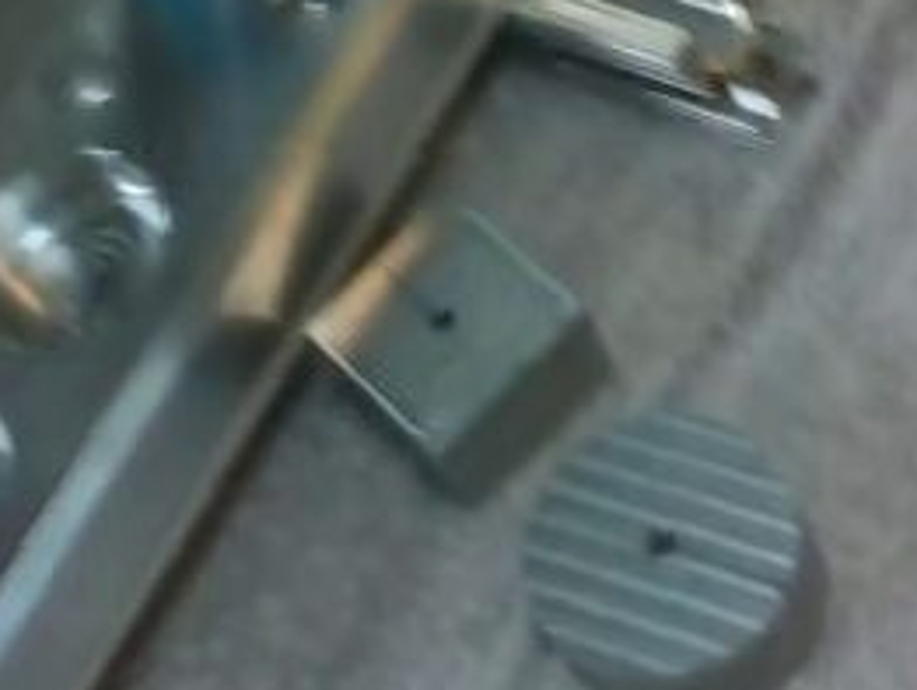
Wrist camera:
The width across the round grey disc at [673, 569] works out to 0.054 m.
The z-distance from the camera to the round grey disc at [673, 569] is 0.365 m.
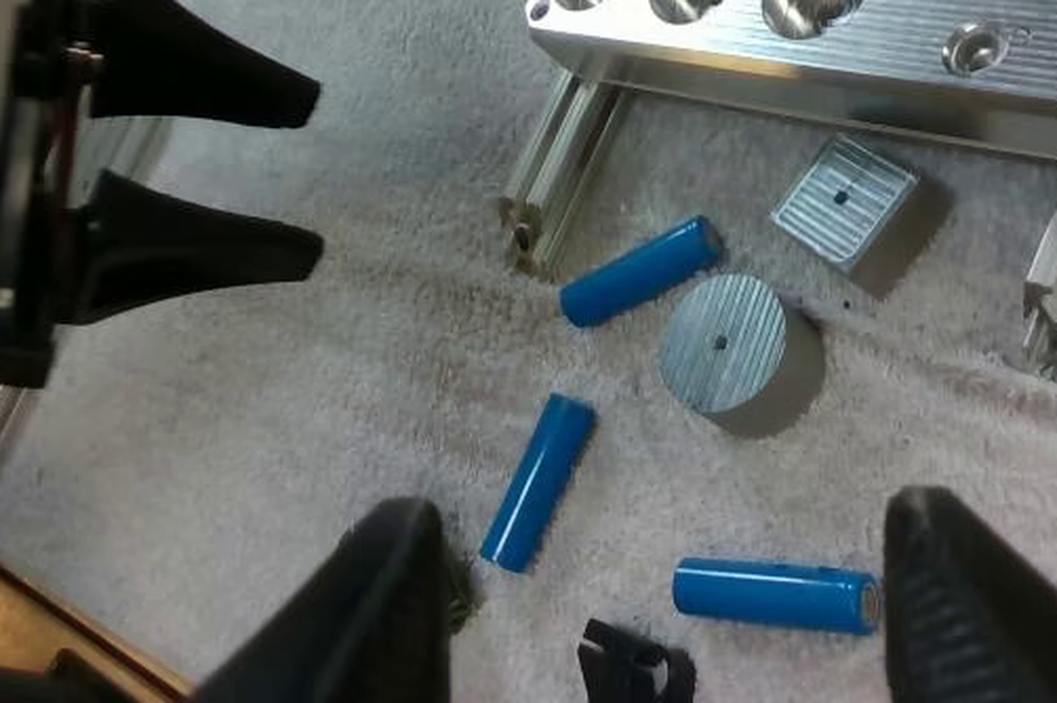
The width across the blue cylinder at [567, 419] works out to 0.018 m.
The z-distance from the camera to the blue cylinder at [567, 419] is 0.472 m.
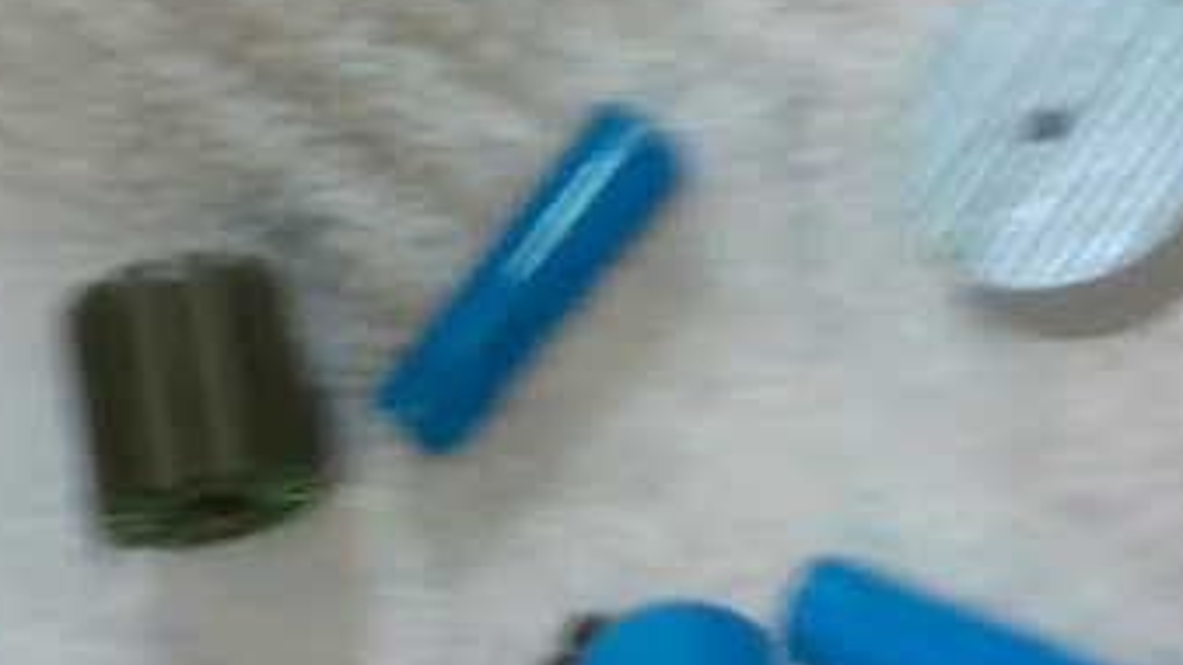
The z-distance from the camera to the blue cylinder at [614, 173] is 0.353 m.
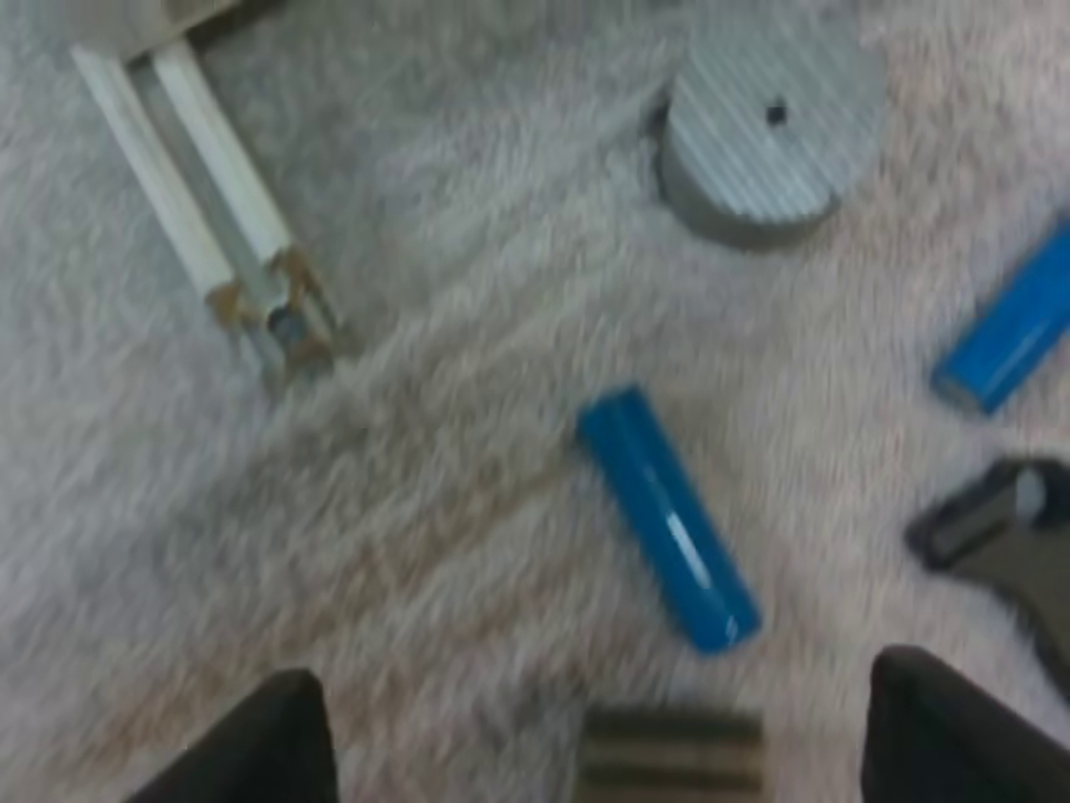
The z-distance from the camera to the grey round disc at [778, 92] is 0.236 m.
